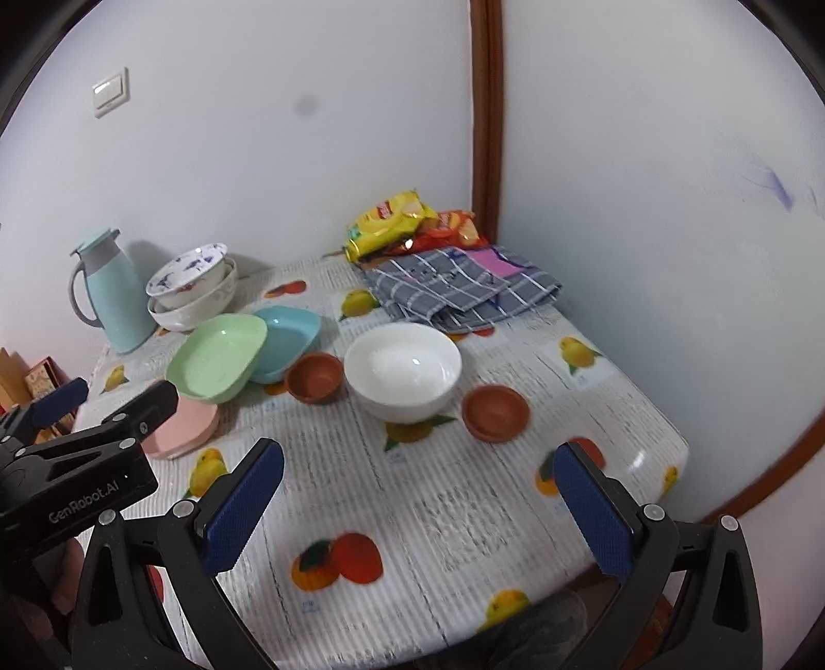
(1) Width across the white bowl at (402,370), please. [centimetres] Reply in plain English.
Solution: It's about 11.9 centimetres across.
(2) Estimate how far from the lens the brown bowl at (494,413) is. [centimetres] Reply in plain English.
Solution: It's about 33.9 centimetres away.
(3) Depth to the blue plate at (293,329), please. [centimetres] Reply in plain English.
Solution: Maybe 45.3 centimetres.
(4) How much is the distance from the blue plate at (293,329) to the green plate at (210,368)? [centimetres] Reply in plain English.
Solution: 14.2 centimetres
